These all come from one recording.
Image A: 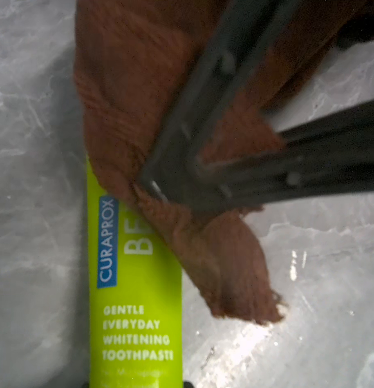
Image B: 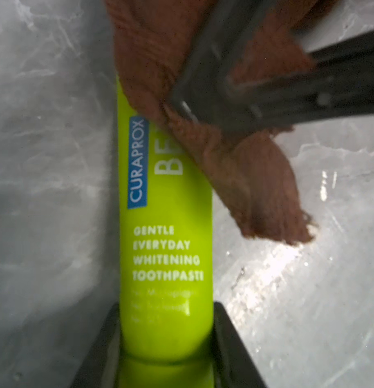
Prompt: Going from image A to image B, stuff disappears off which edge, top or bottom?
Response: top

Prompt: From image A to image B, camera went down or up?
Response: down

